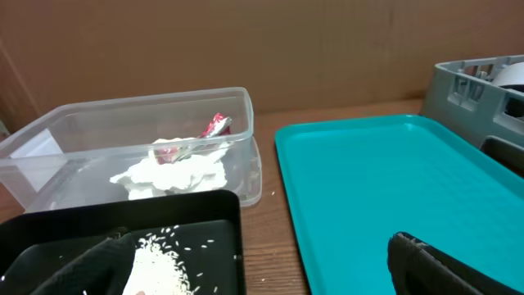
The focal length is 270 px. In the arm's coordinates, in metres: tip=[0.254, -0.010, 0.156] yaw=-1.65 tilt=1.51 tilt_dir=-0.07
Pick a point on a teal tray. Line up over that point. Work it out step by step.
Teal tray: at (377, 180)
Going straight down, the gripper lands: below the image
Offset right in the image: about 0.154 m
Offset up in the image: about 0.241 m
Image right, in the arm's axes = (cos(yaw), sin(yaw)) = (cos(-1.65), sin(-1.65)) = (-0.079, -0.997)
Image up, in the arm's axes = (-sin(yaw), cos(yaw)) = (0.997, -0.079)
Move = offset right * image right + offset up * image up = 0.154 * (-0.079, -0.997) + 0.241 * (0.997, -0.079) = (0.228, -0.173) m
New position = tip + move = (0.254, -0.010) + (0.228, -0.173) = (0.482, -0.183) m
Length of the move = sqrt(0.228^2 + (-0.173)^2) = 0.286 m
Lined up before moving (within 0.02 m)? 0.286 >= 0.02, so no
